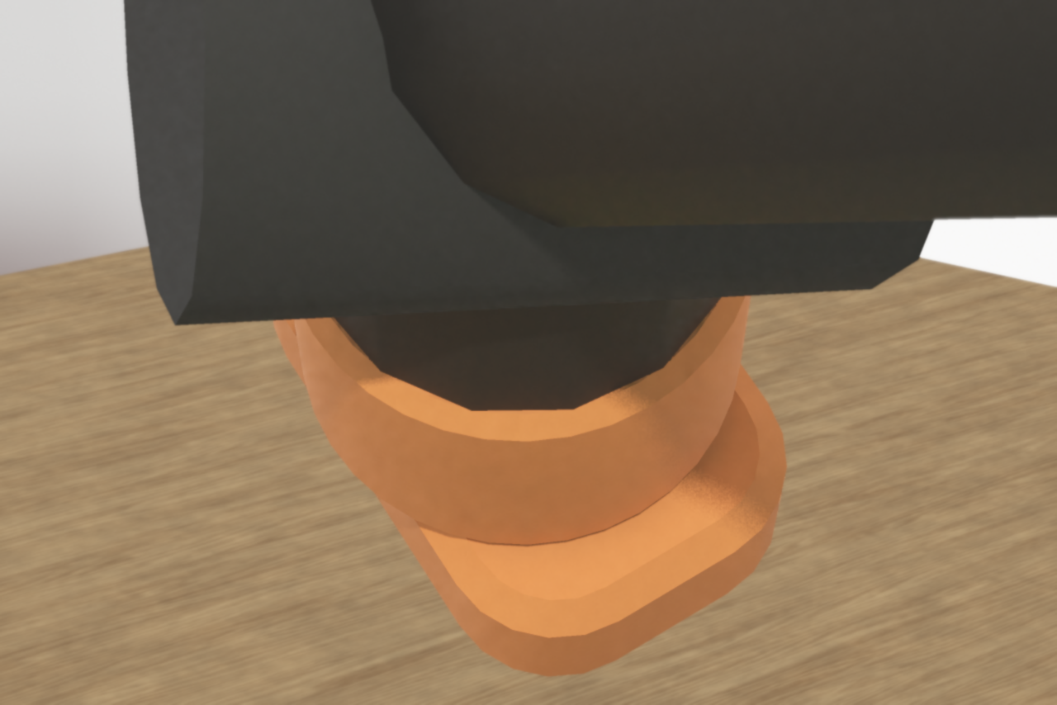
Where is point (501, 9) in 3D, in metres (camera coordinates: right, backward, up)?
(-0.003, -0.325, 0.035)

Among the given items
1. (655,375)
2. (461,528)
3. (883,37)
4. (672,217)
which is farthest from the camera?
(461,528)

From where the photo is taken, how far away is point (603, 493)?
489 millimetres

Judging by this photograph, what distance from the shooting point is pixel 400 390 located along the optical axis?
46.4 cm

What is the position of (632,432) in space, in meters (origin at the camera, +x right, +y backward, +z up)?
(0.015, -0.471, -0.012)

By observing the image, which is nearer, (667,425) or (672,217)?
(672,217)

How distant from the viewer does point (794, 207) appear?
1.023 ft

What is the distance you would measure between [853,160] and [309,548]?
3582 millimetres

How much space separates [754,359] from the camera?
184.33 inches

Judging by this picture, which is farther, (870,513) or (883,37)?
(870,513)

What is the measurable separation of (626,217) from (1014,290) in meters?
4.801

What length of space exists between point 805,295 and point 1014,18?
4837 mm

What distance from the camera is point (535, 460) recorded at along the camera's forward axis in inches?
18.51

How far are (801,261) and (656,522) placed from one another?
0.116 meters

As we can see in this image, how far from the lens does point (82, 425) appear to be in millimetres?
4331

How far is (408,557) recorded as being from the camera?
380.8 cm

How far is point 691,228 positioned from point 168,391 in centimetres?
413.9

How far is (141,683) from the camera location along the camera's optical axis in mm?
3405

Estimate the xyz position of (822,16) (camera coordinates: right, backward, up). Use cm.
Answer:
(2.4, -25.9, 2.7)

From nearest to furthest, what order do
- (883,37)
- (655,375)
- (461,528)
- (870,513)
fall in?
(883,37), (655,375), (461,528), (870,513)

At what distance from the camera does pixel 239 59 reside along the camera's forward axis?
36.1 cm

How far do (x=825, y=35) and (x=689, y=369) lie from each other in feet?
0.683

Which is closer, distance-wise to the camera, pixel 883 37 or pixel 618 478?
pixel 883 37
